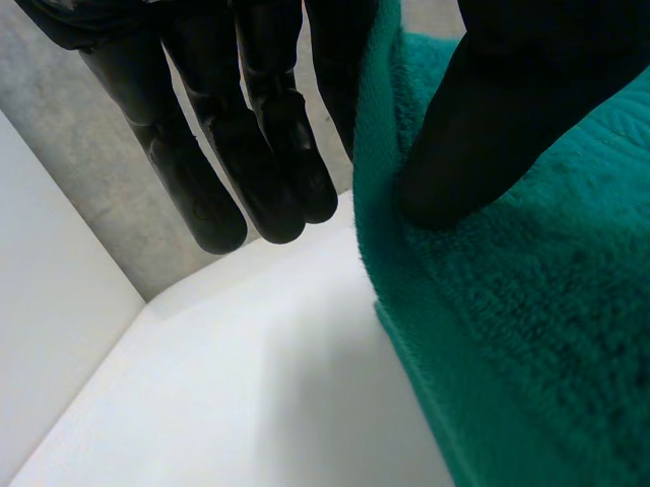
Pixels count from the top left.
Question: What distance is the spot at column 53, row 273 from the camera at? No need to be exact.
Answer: About 43 centimetres.

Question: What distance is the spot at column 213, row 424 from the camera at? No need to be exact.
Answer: About 22 centimetres.

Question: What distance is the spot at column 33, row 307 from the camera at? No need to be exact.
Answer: About 38 centimetres.

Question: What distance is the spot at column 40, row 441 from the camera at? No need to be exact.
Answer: About 32 centimetres.

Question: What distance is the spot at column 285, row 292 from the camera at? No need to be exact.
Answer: About 34 centimetres.

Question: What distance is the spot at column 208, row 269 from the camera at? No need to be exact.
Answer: About 55 centimetres.

